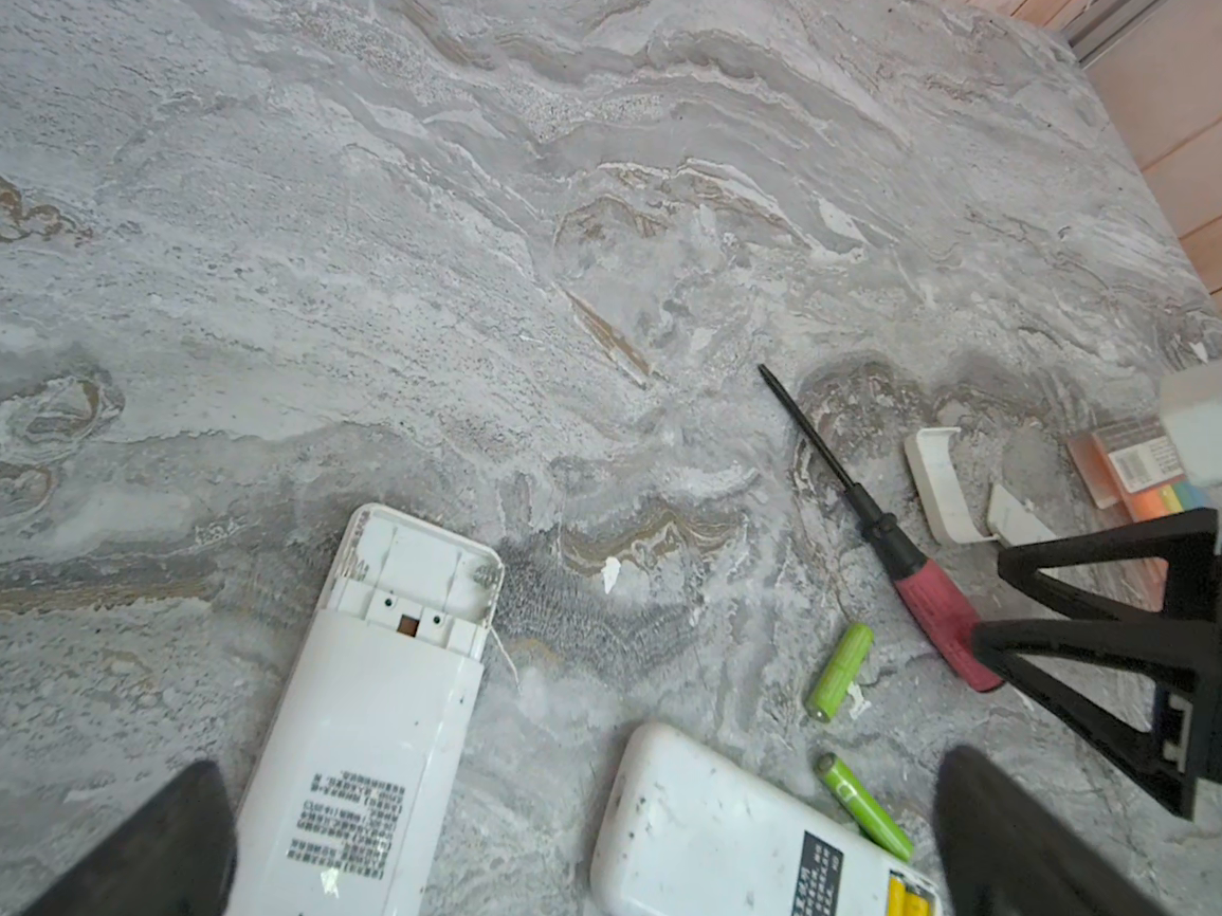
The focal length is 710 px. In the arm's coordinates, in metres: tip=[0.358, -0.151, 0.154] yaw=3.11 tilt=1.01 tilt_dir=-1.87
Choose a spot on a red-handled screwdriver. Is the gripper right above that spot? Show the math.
Red-handled screwdriver: pixel (929, 593)
Going straight down, the gripper lands at: (389, 799)
Error right in the image: about 0.225 m
Error up in the image: about 0.071 m
Image right, in the arm's axes = (cos(yaw), sin(yaw)) = (cos(3.11), sin(3.11)) = (-1.000, 0.032)
Image up, in the arm's axes = (-sin(yaw), cos(yaw)) = (-0.032, -1.000)
Move = error right * image right + error up * image up = 0.225 * (-1.000, 0.032) + 0.071 * (-0.032, -1.000) = (-0.227, -0.064) m
New position = tip + move = (0.358, -0.151) + (-0.227, -0.064) = (0.131, -0.215) m
Length of the move = sqrt((-0.227)^2 + (-0.064)^2) = 0.236 m
Lined up (within 0.02 m)? 0.236 >= 0.02, so no
